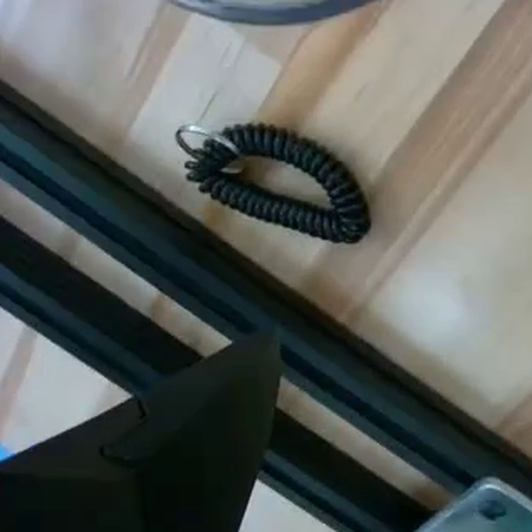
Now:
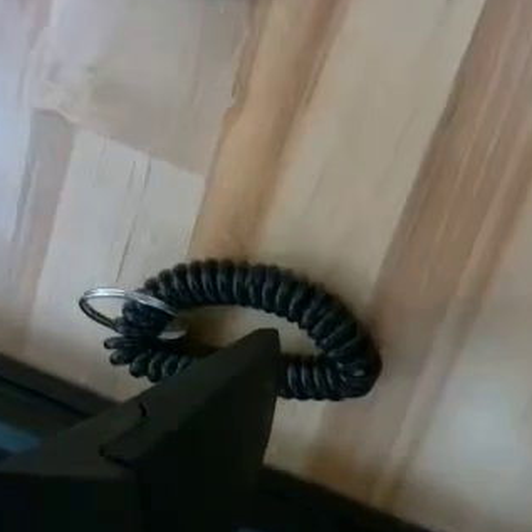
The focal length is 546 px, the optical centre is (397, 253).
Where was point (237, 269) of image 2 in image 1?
[289, 137]
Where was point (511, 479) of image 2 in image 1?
[436, 322]
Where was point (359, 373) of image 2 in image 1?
[355, 228]
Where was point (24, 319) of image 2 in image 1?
[124, 131]
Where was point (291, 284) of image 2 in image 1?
[324, 157]
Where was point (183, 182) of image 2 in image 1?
[265, 64]
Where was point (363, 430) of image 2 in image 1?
[346, 266]
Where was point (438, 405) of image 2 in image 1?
[401, 262]
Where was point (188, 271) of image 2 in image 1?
[256, 129]
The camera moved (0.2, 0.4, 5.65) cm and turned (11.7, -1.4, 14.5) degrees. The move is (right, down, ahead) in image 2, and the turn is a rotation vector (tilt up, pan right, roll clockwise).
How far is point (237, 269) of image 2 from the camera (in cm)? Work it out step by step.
Same point in image 1: (289, 137)
Lens distortion: small
With the camera's turn undone = (289, 137) rotated by (-11.7, 1.4, -14.5) degrees = (293, 278)
Parallax in x = 293 - 237 = 56 px
Pixels from centre = 293 - 397 = -104 px
Depth = (focal length · move right - pixels from centre · move ahead) / parallax = (546 · 0.2 - (-104) · 5.65) / 56 = (109.2 - (-587.6)) / 56 = 696.8 / 56 = 12.4 cm
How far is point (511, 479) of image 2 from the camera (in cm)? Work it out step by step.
Same point in image 1: (436, 322)
Lens distortion: small
With the camera's turn undone = (436, 322) rotated by (-11.7, 1.4, -14.5) degrees = (483, 424)
Parallax in y = 424 - 479 = -55 px
Pixels from centre = 424 - 253 = 171 px
Depth = (focal length · move down - pixels from centre · move ahead) / parallax = (546 · 0.4 - 171 · 5.65) / (-55) = (218.4 - 966.15) / (-55) = -747.75 / (-55) = 13.6 cm
